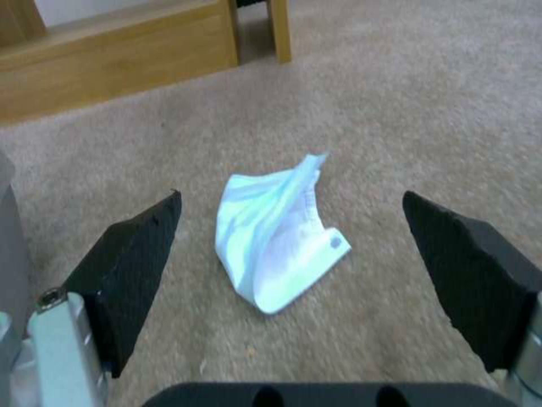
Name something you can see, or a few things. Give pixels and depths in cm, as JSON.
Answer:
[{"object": "mask", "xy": [277, 232], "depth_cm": 20.8}]

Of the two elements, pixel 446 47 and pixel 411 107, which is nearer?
pixel 411 107

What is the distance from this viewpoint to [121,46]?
0.524 meters

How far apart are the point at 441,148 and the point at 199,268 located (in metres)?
0.241

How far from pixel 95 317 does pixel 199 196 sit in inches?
8.21

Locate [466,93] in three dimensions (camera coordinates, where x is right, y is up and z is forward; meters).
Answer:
(0.234, 0.099, 0.324)

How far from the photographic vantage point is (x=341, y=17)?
2.153 feet

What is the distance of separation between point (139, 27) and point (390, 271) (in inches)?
21.47

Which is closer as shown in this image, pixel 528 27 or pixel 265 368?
pixel 265 368

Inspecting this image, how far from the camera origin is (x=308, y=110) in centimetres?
36.7

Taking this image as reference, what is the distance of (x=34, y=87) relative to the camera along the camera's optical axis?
530 mm

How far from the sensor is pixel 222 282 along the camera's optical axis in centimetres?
20.4

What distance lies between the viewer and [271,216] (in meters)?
0.194

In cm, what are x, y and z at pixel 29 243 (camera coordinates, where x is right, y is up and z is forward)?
(-24.5, -3.1, 27.6)

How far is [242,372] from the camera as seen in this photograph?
15.9cm

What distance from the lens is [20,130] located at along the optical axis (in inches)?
20.55

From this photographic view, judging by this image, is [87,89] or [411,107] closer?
[411,107]

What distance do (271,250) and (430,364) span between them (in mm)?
108
